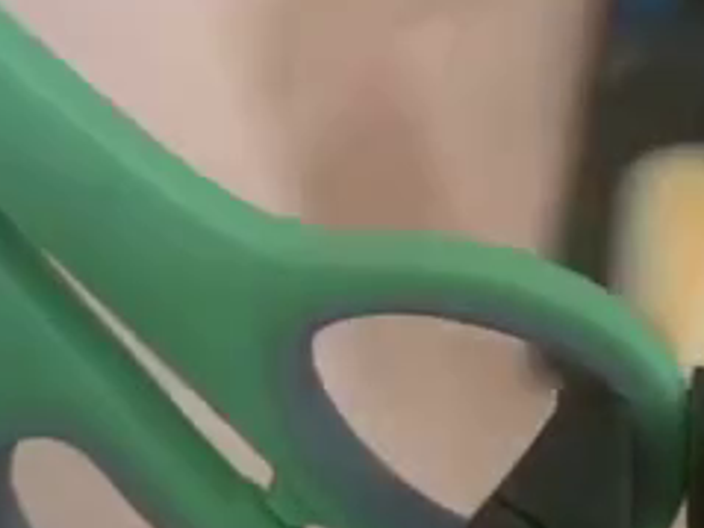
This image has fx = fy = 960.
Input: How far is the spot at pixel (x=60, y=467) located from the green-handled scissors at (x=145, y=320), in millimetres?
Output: 150 mm
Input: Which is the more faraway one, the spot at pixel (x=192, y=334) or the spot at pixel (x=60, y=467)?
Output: The spot at pixel (x=60, y=467)
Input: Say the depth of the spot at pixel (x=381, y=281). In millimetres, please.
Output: 97 mm
